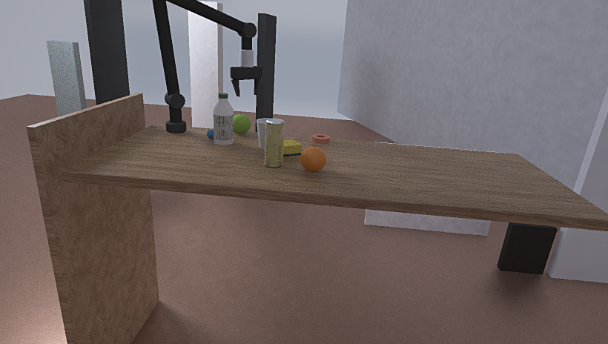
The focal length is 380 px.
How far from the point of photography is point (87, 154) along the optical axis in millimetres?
1151

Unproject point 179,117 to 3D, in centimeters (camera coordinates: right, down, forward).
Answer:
(-44.5, -19.4, 137.0)

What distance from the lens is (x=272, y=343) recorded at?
158.2 cm

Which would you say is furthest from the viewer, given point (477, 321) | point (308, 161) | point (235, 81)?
point (477, 321)

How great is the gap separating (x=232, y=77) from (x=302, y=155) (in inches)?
22.11

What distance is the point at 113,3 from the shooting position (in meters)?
2.278

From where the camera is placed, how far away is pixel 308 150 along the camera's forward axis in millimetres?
1066

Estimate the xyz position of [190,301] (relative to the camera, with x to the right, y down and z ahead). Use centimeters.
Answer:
(-52.6, 60.2, 179.0)

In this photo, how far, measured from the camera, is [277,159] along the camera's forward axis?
1089 mm

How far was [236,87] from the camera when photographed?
4.828ft

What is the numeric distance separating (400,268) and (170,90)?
1.541 m

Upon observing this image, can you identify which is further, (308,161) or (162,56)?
(162,56)

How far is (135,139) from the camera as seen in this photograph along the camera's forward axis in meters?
1.277

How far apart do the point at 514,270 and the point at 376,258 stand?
787 mm

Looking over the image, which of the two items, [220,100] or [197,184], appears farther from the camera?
[220,100]

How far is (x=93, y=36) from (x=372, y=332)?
2.095 m

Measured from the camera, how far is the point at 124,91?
2486mm
